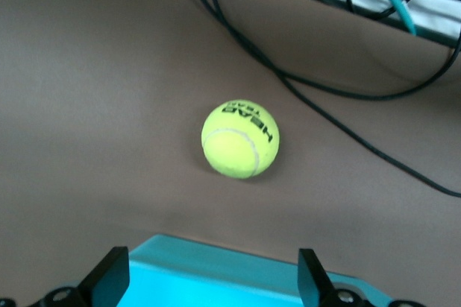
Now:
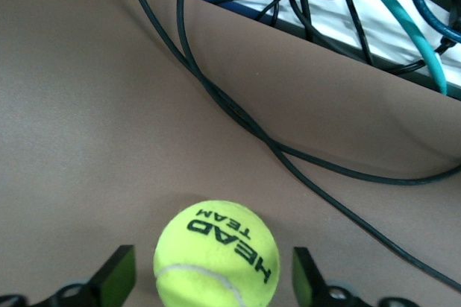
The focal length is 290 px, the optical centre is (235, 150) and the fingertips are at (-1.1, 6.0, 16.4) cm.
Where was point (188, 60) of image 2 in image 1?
[217, 13]
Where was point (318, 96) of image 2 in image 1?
[311, 37]
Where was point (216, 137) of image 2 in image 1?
[237, 67]
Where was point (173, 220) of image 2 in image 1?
[212, 110]
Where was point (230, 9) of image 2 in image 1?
out of view
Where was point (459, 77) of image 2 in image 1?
[425, 20]
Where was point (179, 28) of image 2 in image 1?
out of view
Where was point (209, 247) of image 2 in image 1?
[235, 119]
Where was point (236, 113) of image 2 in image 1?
[250, 49]
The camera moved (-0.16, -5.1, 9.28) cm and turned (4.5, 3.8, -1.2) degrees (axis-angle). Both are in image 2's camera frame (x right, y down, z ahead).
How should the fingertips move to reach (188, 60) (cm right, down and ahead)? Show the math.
Match in image 1: (217, 13)
Lens distortion: small, but the point shifts too little to triangulate reliably
Estimated depth ~ 19.4 cm
Right of the camera = (x - centre x) * depth / focal length = (188 - 235) * 19.4 / 290 = -3.1 cm
Down from the camera = (y - centre y) * depth / focal length = (60 - 150) * 19.4 / 290 = -6.0 cm
Offset = (right, down, depth) - fingertips = (-3.1, -6.0, 19.4) - (-1.1, 6.0, 16.4) = (-2.0, -12.0, 3.0) cm
Between the fingers? no
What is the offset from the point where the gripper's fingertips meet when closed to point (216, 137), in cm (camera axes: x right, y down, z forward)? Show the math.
Match in image 1: (237, 67)
Lens distortion: small
With the camera's turn undone = (237, 67) rotated by (-4.5, -3.8, 1.2) degrees = (219, 91)
Disparity in y = 91 - 137 = -46 px
Pixels from centre = 91 - 150 = -59 px
Depth = (focal length * move down - pixels from centre * move ahead) / disparity = (290 * (-5.1) - (-59) * 9.28) / (-46) = (-1479 - (-547.52)) / (-46) = -931.48 / (-46) = 20.2 cm
Right of the camera = (x - centre x) * depth / focal length = (216 - 235) * 20.2 / 290 = -1.3 cm
Down from the camera = (y - centre y) * depth / focal length = (137 - 150) * 20.2 / 290 = -0.9 cm
Offset = (right, down, depth) - fingertips = (-1.3, -0.9, 20.2) - (-1.1, 6.0, 16.4) = (-0.2, -6.9, 3.8) cm
Between the fingers? no
